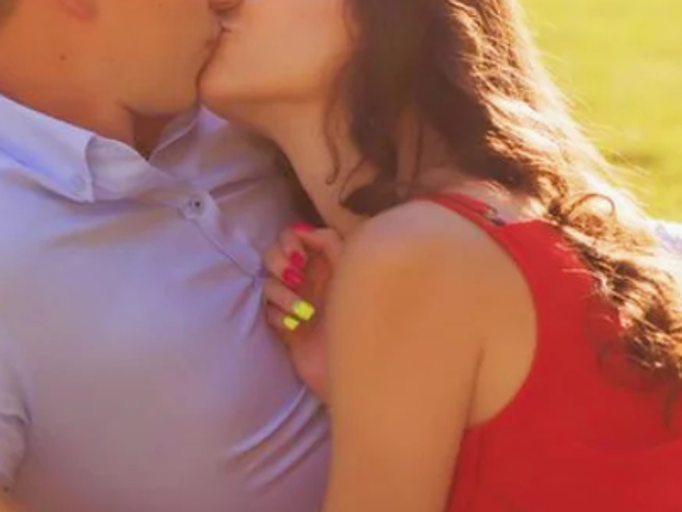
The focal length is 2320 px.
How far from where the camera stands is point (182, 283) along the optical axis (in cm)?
355

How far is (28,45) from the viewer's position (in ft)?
11.7

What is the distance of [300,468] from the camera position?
3.65 m

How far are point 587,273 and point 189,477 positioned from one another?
0.72 metres

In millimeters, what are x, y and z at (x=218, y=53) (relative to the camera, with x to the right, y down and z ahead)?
(-184, -306, 3543)

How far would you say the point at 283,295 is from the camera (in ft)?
11.6

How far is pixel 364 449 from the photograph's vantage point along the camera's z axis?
3.21 meters

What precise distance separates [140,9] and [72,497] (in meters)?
0.74

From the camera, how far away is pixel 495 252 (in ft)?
10.5

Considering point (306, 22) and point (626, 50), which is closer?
point (306, 22)

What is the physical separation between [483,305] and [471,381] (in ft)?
0.37

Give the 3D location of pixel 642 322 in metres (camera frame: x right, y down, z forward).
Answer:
(0.42, 0.09, 3.24)

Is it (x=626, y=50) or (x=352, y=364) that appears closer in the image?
(x=352, y=364)

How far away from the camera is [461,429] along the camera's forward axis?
3.23 meters

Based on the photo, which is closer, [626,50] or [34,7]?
[34,7]

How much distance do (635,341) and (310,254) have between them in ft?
1.94

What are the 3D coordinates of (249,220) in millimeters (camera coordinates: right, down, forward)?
(-147, -57, 3768)

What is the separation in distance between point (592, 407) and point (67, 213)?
0.83 meters

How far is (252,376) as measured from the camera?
140 inches

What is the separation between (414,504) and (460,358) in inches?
8.9

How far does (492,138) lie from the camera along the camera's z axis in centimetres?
334
